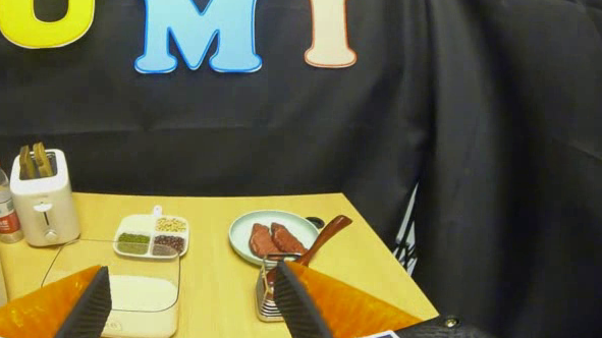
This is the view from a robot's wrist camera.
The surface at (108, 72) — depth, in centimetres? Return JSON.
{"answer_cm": 69.5}
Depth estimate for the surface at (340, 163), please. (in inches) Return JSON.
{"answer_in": 41.0}
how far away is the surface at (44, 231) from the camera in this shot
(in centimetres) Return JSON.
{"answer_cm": 48.4}
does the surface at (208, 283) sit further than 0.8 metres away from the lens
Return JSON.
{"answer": false}
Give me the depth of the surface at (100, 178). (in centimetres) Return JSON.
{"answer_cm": 79.7}
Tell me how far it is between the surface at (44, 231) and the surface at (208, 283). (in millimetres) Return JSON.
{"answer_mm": 343}
